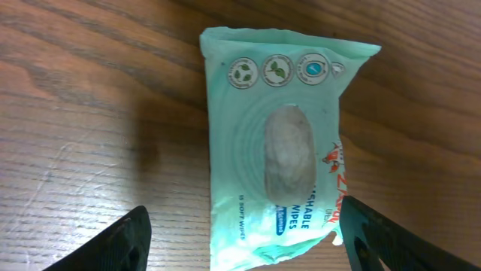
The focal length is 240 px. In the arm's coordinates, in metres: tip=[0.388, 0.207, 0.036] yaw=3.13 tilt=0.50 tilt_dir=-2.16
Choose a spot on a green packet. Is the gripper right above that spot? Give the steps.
Green packet: pixel (274, 68)
Spot straight below the gripper: (226, 209)
Offset right in the image: about 0.019 m
Offset up in the image: about 0.064 m
Image right, in the arm's axes = (cos(yaw), sin(yaw)) = (cos(3.13), sin(3.13)) = (-1.000, 0.012)
Image up, in the arm's axes = (-sin(yaw), cos(yaw)) = (-0.012, -1.000)
Move = offset right * image right + offset up * image up = 0.019 * (-1.000, 0.012) + 0.064 * (-0.012, -1.000) = (-0.020, -0.064) m
New position = tip + move = (0.388, 0.207) + (-0.020, -0.064) = (0.368, 0.143) m
Length of the move = sqrt((-0.020)^2 + (-0.064)^2) = 0.067 m
Lined up (within 0.02 m)? 0.067 >= 0.02, so no
